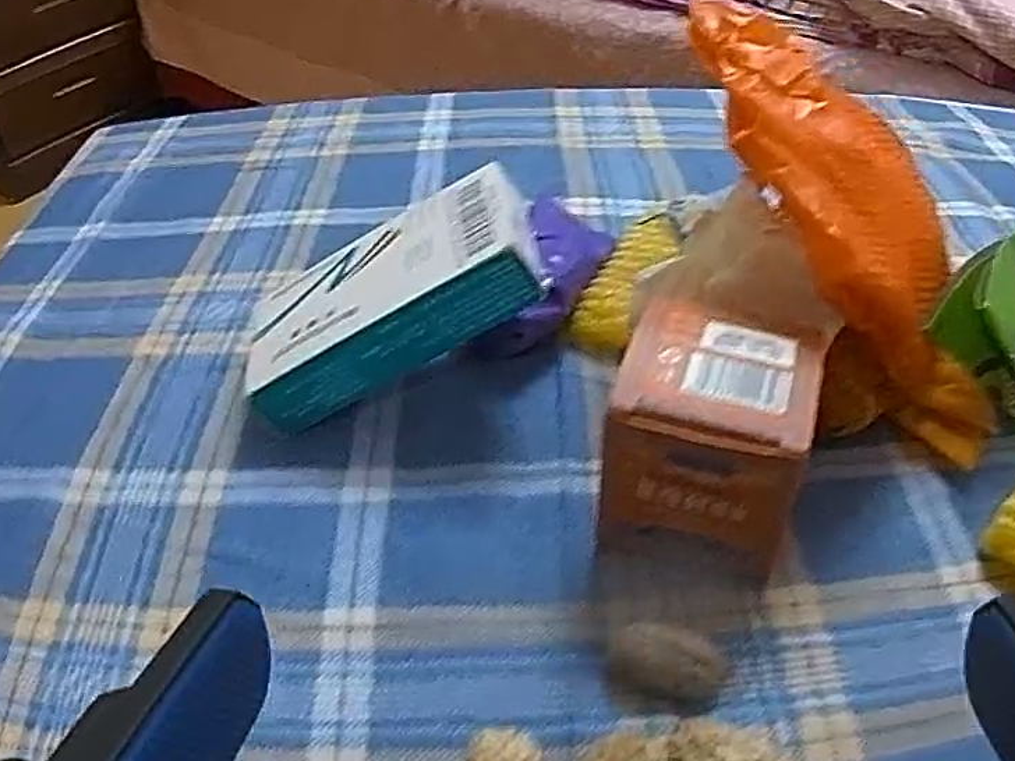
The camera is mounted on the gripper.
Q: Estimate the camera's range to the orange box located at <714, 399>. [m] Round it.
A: I'd say 0.18 m.
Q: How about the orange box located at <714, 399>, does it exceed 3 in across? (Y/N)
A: N
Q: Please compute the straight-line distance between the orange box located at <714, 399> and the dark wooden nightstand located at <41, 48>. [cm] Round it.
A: It's about 179 cm.
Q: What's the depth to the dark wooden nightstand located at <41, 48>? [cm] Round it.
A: Depth: 136 cm.
